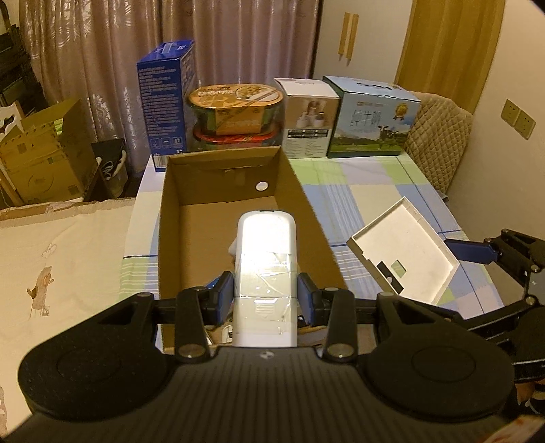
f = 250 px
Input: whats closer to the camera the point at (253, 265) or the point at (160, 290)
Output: point at (253, 265)
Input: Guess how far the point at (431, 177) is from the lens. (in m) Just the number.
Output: 0.911
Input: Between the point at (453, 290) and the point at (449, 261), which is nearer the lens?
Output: point at (449, 261)
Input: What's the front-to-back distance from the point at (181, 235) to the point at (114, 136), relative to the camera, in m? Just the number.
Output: 1.011
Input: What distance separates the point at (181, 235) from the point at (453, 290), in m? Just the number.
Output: 0.568
